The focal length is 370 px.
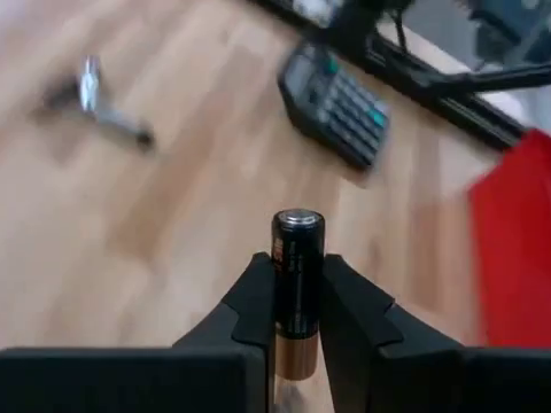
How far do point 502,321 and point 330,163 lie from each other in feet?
0.74

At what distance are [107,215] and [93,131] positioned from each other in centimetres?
7.7

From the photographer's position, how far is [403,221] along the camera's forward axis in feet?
1.30

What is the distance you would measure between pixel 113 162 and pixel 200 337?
0.27 metres

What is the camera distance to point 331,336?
86mm

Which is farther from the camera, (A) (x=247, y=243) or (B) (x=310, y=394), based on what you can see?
(A) (x=247, y=243)

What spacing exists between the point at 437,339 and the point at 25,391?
0.06 metres

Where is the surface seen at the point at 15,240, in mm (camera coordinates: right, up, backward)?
(-173, -22, -240)

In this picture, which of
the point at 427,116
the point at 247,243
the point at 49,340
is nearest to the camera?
the point at 49,340

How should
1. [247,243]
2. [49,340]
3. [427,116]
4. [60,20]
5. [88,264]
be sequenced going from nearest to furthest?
[49,340] → [88,264] → [247,243] → [60,20] → [427,116]

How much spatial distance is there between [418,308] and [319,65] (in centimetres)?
27.3

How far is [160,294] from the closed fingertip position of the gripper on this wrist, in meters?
0.18

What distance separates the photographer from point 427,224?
41.0 centimetres

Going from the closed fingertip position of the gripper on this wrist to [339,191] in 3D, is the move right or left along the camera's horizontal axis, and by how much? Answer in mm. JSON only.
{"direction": "right", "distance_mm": 57}

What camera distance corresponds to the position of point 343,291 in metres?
0.08

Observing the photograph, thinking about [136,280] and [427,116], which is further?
[427,116]

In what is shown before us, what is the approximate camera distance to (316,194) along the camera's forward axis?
366 mm

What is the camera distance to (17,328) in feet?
0.72

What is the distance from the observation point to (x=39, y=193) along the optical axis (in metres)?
0.26

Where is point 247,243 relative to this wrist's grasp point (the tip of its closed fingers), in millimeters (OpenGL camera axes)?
(-31, -11, -200)

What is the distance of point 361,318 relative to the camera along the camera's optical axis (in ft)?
0.23

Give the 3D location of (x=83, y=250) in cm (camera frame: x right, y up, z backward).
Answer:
(-13.4, -3.1, -25.5)

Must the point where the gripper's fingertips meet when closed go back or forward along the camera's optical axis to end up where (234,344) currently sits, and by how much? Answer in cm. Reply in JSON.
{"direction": "back", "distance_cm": 5.2}

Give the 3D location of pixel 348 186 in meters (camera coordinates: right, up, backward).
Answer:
(0.075, 0.021, -0.389)

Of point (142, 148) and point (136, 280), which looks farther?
point (142, 148)

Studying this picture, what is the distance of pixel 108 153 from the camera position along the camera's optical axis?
0.30 metres

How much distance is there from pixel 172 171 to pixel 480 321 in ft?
1.09
